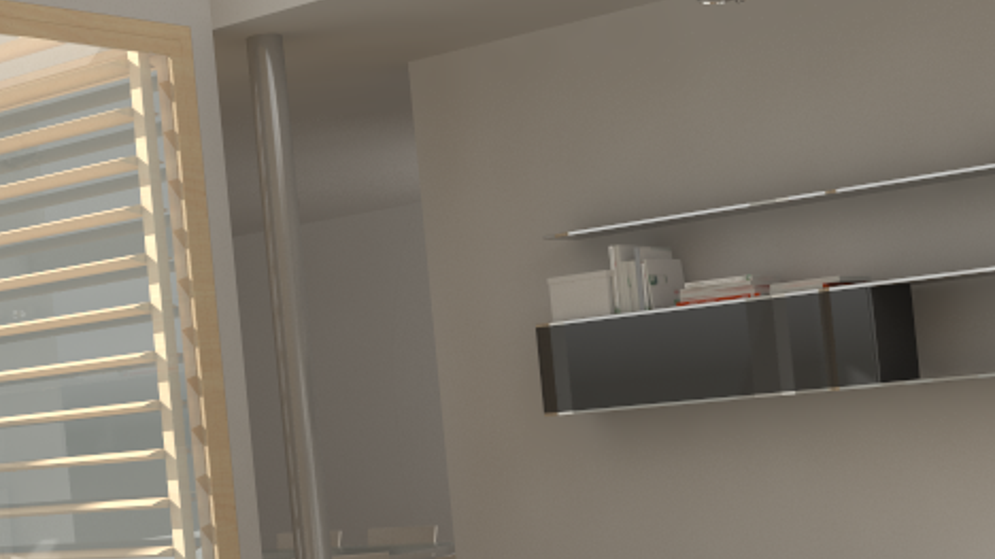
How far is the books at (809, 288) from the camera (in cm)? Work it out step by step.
Edges: (770, 294), (860, 283)
Physical size ≈ 28.2 cm
Size in the image = √((860 - 770)² + (294 - 283)²) = 91 px
Focal length ≈ 1890 px
Distance from the camera = focal length · physical size / size in the image = 1890 · 28.2 / 91 = 585.7 cm
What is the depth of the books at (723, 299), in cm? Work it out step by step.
Edges: (677, 303), (768, 294)
Physical size ≈ 29.4 cm
Size in the image = √((768 - 677)² + (303 - 294)²) = 91 px
Distance from the camera = focal length · physical size / size in the image = 1890 · 29.4 / 91 = 610.6 cm
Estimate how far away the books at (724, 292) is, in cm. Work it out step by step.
Edges: (679, 295), (767, 285)
Physical size ≈ 28.4 cm
Size in the image = √((767 - 679)² + (295 - 285)²) = 89 px
Distance from the camera = focal length · physical size / size in the image = 1890 · 28.4 / 89 = 603.1 cm
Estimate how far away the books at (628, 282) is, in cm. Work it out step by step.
Edges: (624, 244), (628, 312)
Physical size ≈ 22.4 cm
Size in the image = √((628 - 624)² + (312 - 244)²) = 68 px
Distance from the camera = focal length · physical size / size in the image = 1890 · 22.4 / 68 = 622.6 cm
